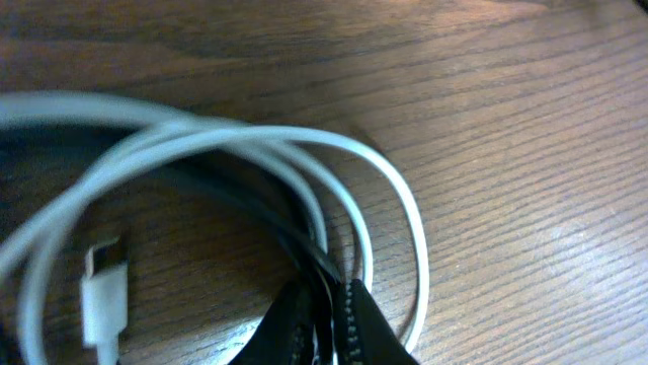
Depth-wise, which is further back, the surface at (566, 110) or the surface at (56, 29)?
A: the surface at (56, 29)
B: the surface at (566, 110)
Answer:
B
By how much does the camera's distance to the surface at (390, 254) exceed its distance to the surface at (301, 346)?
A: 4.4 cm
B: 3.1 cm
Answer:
B
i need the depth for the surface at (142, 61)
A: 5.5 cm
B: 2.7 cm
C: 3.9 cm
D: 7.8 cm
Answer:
D
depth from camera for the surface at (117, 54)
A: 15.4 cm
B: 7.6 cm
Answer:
B
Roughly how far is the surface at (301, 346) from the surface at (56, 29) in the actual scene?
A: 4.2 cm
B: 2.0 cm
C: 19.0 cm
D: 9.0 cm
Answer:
D
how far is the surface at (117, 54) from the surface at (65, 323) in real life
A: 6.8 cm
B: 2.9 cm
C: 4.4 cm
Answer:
A
